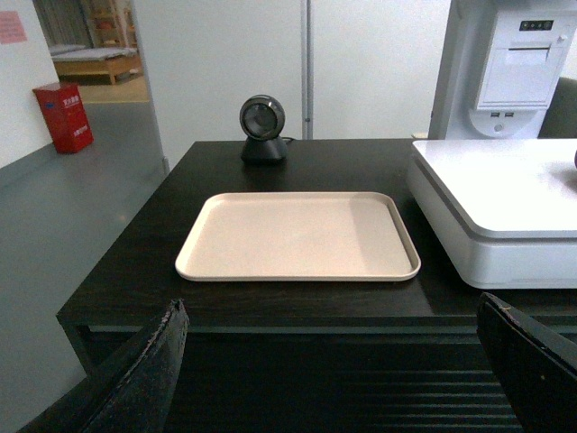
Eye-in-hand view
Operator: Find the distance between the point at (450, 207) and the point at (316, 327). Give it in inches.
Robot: 8.4 inches
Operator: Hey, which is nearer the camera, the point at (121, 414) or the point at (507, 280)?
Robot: The point at (121, 414)
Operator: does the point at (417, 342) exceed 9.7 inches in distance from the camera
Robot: Yes
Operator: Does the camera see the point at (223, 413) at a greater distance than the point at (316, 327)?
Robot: Yes
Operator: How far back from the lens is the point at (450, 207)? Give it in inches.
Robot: 17.1 inches
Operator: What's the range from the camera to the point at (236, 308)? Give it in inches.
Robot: 15.7 inches
